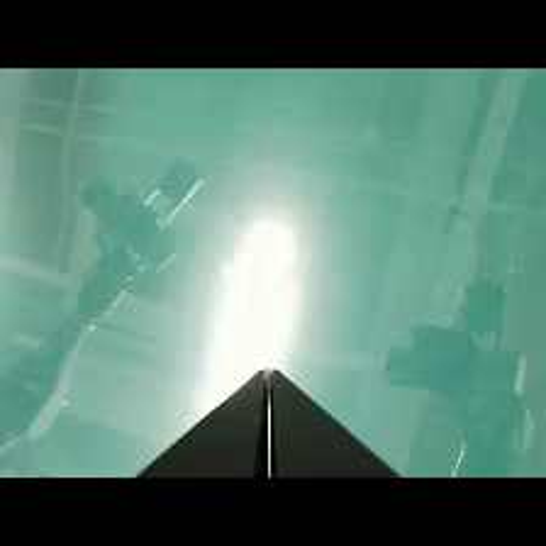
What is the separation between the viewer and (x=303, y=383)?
360 millimetres

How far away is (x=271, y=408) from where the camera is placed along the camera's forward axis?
0.483 feet

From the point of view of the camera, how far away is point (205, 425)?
0.419 feet

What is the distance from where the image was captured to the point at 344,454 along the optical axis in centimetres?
11.2

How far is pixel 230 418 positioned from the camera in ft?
0.432

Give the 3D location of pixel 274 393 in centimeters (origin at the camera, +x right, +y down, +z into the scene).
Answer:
(1.0, 2.4, 14.9)

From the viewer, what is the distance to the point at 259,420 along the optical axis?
0.136 m

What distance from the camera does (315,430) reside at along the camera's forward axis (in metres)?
0.123

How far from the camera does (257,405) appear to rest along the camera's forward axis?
0.459 ft

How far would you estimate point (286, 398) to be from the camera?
0.144 meters
